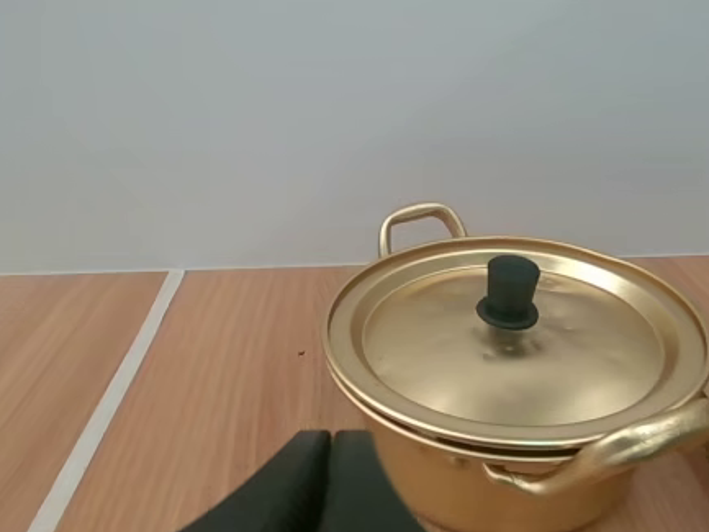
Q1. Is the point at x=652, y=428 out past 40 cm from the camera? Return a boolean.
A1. false

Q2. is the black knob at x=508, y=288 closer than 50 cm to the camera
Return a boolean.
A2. true

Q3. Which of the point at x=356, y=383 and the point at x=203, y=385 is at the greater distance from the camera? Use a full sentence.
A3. Of the pair the point at x=356, y=383 and the point at x=203, y=385, the one farther out is the point at x=203, y=385.

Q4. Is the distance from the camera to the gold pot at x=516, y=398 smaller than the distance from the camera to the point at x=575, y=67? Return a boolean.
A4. true

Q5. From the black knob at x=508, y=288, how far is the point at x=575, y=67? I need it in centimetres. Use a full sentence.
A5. distance from the black knob at x=508, y=288 to the point at x=575, y=67 is roughly 23.3 cm

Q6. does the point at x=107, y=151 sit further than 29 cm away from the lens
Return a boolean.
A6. true

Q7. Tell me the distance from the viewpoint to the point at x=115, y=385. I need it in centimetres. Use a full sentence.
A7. The distance between the lens and the point at x=115, y=385 is 38.4 cm.

